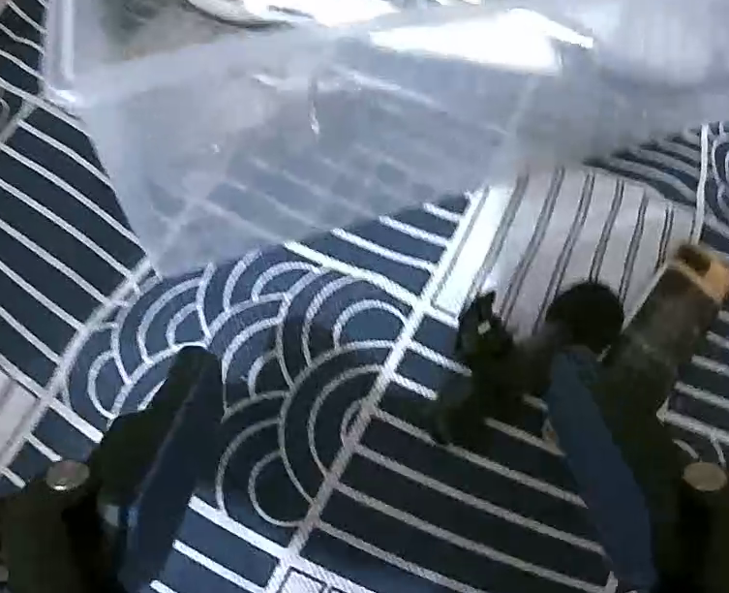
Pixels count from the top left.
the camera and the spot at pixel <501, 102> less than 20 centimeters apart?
Yes
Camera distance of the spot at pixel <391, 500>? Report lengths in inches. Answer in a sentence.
The camera sees the spot at pixel <391, 500> at a depth of 5.3 inches.
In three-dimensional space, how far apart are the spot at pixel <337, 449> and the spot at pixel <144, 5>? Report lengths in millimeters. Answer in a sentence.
Taking depth into account, the spot at pixel <337, 449> and the spot at pixel <144, 5> are 195 millimeters apart.
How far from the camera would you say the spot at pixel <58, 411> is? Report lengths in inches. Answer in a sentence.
The spot at pixel <58, 411> appears at a camera distance of 5.4 inches.
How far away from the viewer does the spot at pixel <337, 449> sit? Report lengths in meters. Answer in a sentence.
Looking through the camera, the spot at pixel <337, 449> is about 0.141 meters away.
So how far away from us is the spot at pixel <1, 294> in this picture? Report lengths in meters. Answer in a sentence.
From the lens, the spot at pixel <1, 294> is about 0.149 meters away.
